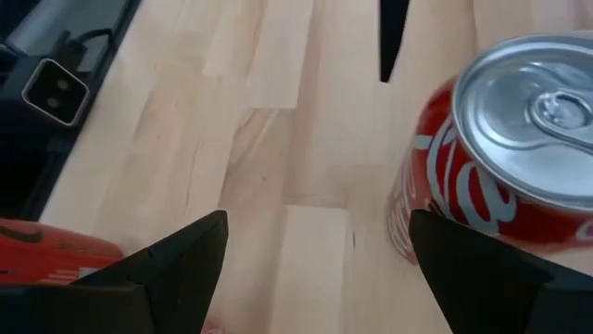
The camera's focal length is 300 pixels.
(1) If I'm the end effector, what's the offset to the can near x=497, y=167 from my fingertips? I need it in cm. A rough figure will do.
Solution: 4 right; 3 up; 2 back
